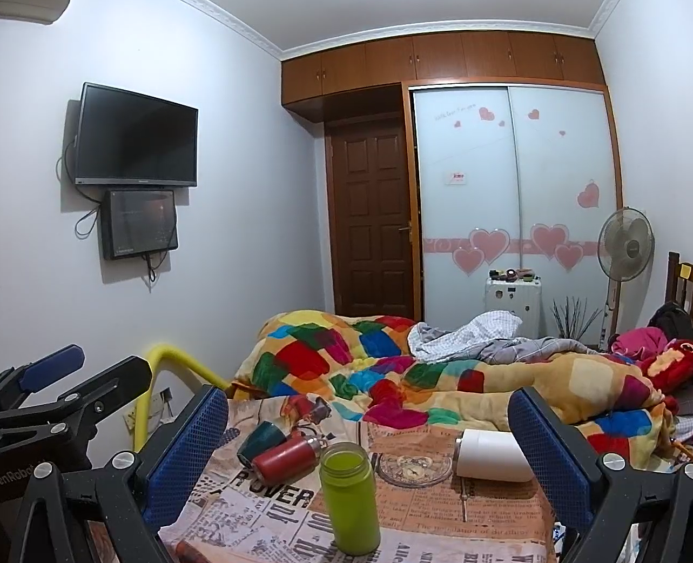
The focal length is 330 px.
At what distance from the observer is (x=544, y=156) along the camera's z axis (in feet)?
6.209

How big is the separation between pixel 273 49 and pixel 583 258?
283.9 centimetres

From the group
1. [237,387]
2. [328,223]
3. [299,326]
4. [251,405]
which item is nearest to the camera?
[251,405]

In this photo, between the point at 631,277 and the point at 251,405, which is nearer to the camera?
the point at 251,405

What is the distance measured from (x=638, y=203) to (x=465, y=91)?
1.427 metres

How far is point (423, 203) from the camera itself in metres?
2.284

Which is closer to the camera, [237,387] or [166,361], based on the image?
[237,387]

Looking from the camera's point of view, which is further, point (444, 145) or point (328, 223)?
point (328, 223)

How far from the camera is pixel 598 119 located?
1.667 metres

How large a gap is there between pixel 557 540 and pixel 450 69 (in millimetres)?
2569

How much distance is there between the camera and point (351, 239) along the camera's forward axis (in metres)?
3.166

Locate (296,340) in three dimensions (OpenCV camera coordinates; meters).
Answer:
(-0.172, 0.198, 1.121)

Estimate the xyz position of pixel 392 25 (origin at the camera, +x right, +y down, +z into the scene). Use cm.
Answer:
(31.9, -195.4, 197.6)

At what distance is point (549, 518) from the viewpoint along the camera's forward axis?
335 millimetres

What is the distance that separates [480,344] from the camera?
101.1 centimetres

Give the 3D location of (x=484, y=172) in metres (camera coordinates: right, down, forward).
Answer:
(0.944, -0.767, 2.084)

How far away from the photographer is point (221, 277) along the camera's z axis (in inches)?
75.09

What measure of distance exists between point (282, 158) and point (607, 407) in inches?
103.40

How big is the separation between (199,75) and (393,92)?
1457 millimetres

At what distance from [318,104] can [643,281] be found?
2.752 metres

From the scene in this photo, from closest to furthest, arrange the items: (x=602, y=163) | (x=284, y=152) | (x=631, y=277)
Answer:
(x=631, y=277)
(x=602, y=163)
(x=284, y=152)

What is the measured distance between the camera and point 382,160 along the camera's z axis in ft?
9.610

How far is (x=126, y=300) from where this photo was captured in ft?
4.124
